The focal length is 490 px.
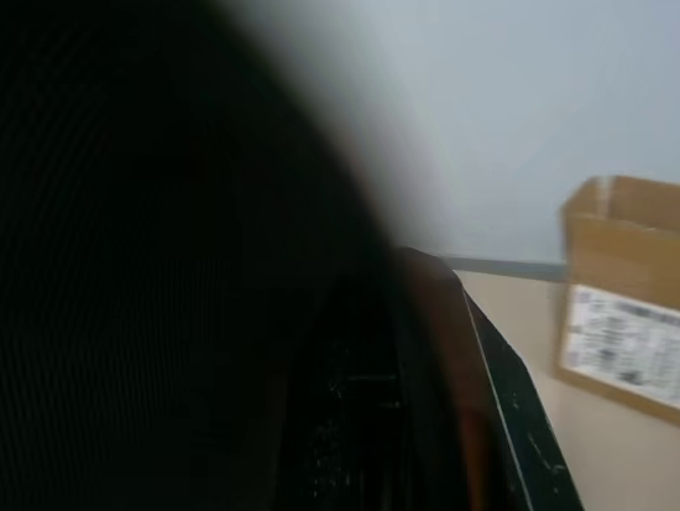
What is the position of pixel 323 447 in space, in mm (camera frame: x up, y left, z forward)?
(-22, 2, 57)

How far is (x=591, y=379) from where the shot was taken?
1.121ft

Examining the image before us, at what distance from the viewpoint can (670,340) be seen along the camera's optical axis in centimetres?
29.2

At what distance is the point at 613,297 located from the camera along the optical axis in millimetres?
304

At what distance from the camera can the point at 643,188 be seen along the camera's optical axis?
14.54 inches

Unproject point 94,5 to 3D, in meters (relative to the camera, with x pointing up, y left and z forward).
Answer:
(0.040, 0.039, 0.076)

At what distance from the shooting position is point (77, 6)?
3.03 inches

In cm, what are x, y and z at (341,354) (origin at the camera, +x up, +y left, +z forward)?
(-1.3, 0.0, 6.5)

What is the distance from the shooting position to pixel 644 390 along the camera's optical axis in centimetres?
31.8

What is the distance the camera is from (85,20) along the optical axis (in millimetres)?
76

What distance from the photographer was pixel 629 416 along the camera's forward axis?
12.62 inches

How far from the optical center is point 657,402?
1.036 ft
